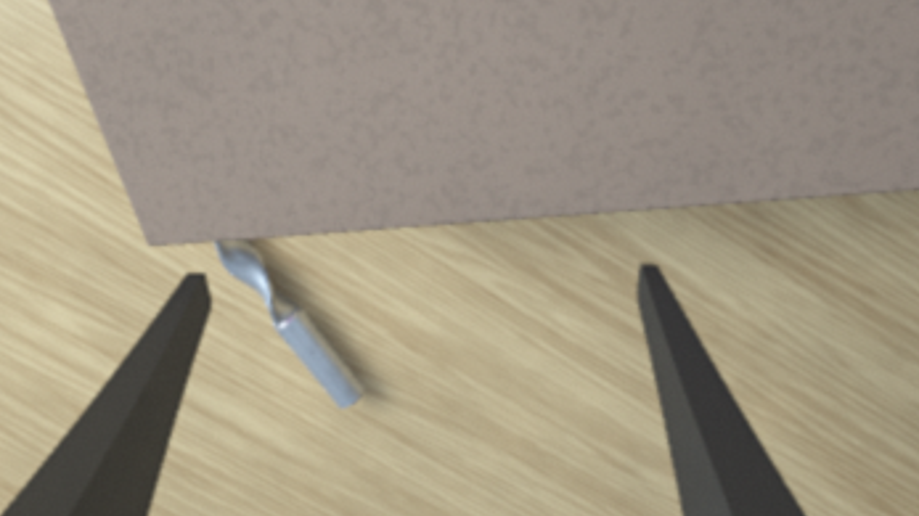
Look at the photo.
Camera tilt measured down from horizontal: 57 degrees
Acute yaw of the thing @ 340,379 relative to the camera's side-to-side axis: 57 degrees
